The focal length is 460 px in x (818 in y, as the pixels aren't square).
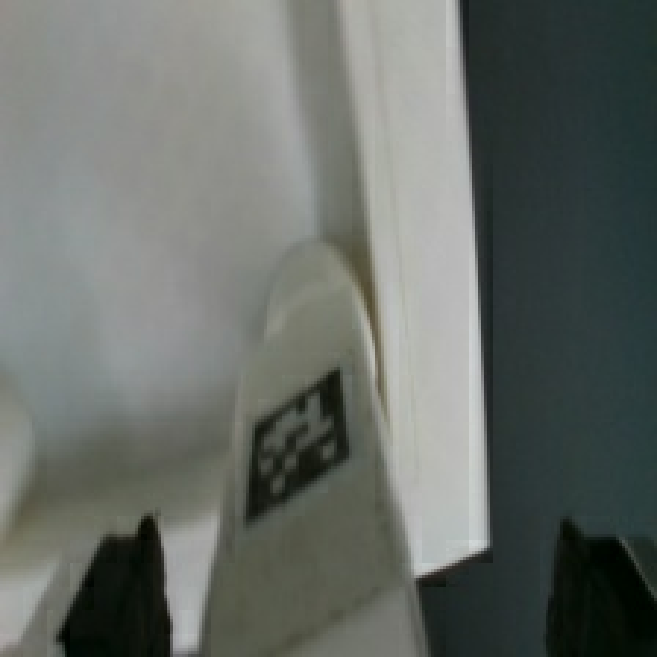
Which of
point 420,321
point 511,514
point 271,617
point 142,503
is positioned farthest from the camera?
point 511,514

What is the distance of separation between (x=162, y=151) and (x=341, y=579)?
10.6 centimetres

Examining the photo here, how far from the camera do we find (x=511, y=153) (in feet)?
0.500

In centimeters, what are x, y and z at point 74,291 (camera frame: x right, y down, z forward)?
(-8.5, -0.6, 15.2)

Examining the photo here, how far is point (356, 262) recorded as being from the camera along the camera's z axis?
155 mm

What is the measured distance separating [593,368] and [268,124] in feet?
0.413

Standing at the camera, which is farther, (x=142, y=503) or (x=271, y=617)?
(x=142, y=503)

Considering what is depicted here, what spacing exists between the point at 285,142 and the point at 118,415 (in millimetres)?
79

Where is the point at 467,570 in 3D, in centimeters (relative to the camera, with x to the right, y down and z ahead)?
(5.4, 5.5, 18.5)

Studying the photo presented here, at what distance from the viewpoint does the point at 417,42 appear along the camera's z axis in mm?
117

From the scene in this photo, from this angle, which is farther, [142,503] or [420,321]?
[142,503]

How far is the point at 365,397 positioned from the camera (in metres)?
0.093

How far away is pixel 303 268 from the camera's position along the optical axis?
14.0cm

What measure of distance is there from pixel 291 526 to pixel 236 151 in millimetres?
86

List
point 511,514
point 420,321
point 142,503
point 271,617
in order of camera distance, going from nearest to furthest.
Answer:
point 271,617 < point 420,321 < point 142,503 < point 511,514

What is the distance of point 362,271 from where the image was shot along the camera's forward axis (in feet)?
0.508

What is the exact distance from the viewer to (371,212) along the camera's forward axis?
0.410 ft

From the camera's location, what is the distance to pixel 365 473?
8.1 centimetres

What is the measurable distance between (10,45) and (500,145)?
5.95 inches

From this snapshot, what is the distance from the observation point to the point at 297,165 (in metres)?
0.148

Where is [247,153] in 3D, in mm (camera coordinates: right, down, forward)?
(-27, -30, 146)

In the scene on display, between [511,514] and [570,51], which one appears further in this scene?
[511,514]

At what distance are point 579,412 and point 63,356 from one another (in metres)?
0.183
